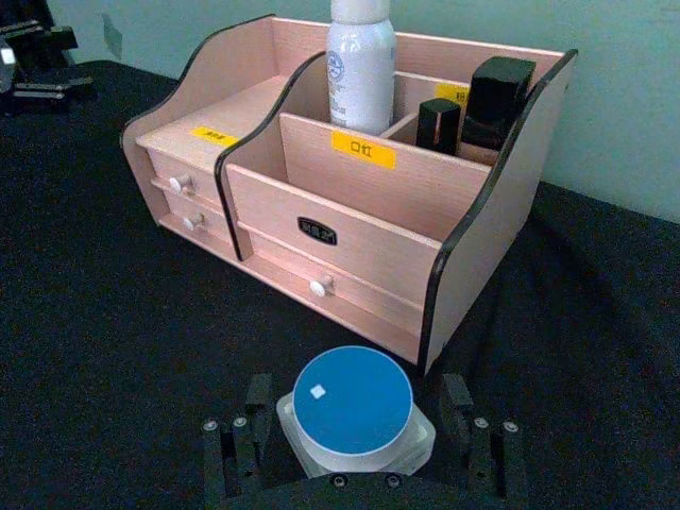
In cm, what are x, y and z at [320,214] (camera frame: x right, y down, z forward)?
(-1.0, -2.4, 24.6)

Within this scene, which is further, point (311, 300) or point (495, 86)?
point (311, 300)

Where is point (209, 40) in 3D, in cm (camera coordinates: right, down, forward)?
(-10.9, -18.4, 35.6)

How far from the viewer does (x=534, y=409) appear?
23.3 centimetres

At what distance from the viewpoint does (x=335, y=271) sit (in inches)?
10.56

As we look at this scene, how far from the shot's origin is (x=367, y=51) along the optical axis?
0.822ft

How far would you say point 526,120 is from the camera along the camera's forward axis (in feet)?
0.728

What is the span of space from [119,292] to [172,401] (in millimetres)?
116

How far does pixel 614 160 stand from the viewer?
36.5cm

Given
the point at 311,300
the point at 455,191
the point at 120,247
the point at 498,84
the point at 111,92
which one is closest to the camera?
the point at 498,84

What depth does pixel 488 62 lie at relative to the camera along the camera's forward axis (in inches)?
9.23

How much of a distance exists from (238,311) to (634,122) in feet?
1.152

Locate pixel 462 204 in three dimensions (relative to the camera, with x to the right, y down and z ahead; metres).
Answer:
(0.075, -0.030, 0.249)

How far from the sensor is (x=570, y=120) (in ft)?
1.209

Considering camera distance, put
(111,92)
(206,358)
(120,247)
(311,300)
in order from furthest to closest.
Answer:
1. (111,92)
2. (120,247)
3. (311,300)
4. (206,358)

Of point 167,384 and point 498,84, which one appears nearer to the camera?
point 498,84

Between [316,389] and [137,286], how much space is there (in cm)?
21.0

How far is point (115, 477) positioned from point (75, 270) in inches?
7.52

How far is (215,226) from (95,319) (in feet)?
0.369

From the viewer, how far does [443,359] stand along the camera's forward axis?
10.31 inches

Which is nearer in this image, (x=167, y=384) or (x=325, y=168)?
(x=167, y=384)

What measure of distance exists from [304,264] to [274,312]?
4.1cm

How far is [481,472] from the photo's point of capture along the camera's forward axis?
11.9 centimetres
